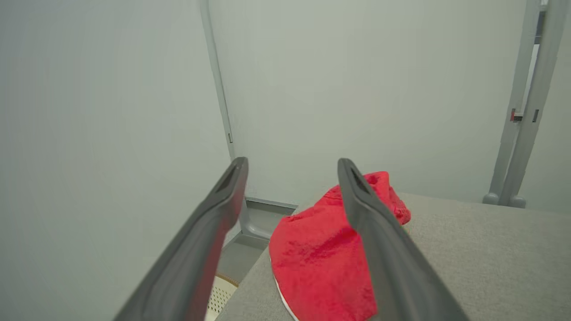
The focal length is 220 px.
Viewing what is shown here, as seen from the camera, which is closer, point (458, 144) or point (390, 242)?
point (390, 242)

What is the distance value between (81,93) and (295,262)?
1.598 feet

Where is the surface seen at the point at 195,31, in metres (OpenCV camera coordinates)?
(-0.246, -0.335, 0.588)

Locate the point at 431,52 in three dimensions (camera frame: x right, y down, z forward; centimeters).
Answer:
(40.8, -28.2, 59.3)

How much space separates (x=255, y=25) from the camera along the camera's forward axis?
2.535ft

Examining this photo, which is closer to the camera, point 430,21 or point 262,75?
point 430,21

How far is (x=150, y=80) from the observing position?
502 mm

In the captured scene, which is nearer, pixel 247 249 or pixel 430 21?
pixel 430 21

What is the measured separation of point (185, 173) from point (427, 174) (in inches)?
29.69

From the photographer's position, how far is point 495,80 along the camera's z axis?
21.78 inches

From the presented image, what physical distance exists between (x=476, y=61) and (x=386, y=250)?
742mm

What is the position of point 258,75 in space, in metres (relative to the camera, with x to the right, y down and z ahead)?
(-0.102, -0.300, 0.837)

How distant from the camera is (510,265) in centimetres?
26.9

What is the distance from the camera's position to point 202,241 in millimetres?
66

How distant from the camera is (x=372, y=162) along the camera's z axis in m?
0.772

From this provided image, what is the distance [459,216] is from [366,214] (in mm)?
422

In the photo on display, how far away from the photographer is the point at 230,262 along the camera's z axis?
77.2 cm

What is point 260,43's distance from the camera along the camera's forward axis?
2.589ft

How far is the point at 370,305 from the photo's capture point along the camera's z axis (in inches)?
8.75

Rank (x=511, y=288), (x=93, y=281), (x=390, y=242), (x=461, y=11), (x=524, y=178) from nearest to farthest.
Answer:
(x=390, y=242) → (x=511, y=288) → (x=93, y=281) → (x=461, y=11) → (x=524, y=178)

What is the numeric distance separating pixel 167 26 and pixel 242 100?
0.413 m

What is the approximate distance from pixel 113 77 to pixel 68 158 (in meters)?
0.181

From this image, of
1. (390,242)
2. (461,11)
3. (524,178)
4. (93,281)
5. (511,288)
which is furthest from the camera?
(524,178)
